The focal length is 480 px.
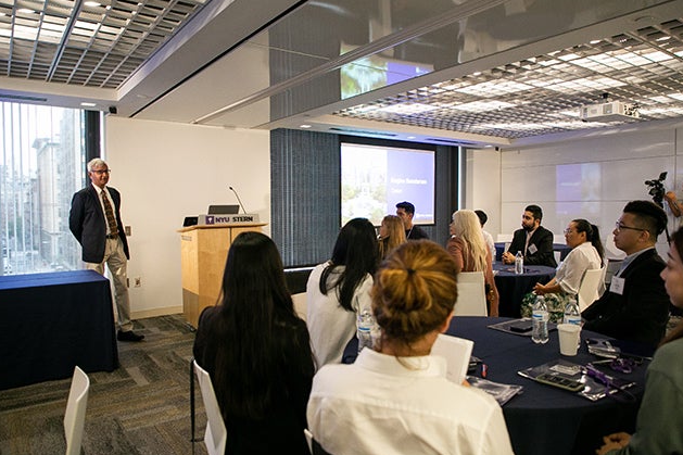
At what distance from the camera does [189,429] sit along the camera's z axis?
9.94 feet

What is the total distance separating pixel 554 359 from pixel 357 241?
41.0 inches

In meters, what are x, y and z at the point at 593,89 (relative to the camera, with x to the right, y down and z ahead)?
(2.84, -1.55, 5.38)

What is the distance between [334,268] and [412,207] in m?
3.44

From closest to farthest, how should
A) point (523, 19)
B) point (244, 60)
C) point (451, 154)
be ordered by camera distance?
point (523, 19) → point (244, 60) → point (451, 154)

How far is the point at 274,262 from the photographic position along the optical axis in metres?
1.74

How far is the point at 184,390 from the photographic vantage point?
3.68 metres

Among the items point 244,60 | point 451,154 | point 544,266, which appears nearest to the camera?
point 244,60

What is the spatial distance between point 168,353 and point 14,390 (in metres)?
1.26

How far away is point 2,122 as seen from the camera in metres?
5.42

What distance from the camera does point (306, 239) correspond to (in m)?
7.87

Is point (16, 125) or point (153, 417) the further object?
point (16, 125)

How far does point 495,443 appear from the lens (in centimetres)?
106

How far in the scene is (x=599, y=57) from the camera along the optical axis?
13.8 feet

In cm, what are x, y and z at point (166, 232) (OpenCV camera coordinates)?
(-234, 7, 641)

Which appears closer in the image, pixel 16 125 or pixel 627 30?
pixel 627 30

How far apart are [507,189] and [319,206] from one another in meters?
4.28

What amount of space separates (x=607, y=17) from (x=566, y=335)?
2.13m

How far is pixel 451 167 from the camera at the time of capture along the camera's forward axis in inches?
385

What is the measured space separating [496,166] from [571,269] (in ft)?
20.6

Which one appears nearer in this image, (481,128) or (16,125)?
(16,125)

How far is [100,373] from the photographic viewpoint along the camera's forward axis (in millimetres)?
3994

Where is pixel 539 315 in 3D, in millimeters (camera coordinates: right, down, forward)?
(964, 429, 2332)
